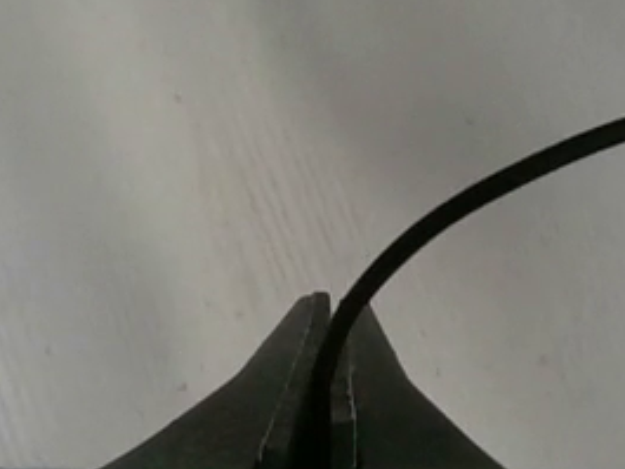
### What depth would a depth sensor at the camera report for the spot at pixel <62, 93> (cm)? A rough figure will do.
28 cm.

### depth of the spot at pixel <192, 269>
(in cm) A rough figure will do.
Depth: 29 cm.

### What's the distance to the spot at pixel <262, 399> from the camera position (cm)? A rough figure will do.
10 cm.

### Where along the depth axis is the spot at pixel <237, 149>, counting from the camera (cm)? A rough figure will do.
The camera is 29 cm from the spot at pixel <237, 149>.

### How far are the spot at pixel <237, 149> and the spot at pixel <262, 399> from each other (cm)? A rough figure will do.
Just about 20 cm.

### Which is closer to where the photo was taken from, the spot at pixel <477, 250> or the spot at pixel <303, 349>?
The spot at pixel <303, 349>, I think.

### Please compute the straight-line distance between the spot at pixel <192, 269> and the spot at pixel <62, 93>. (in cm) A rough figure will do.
It comes to 7 cm.

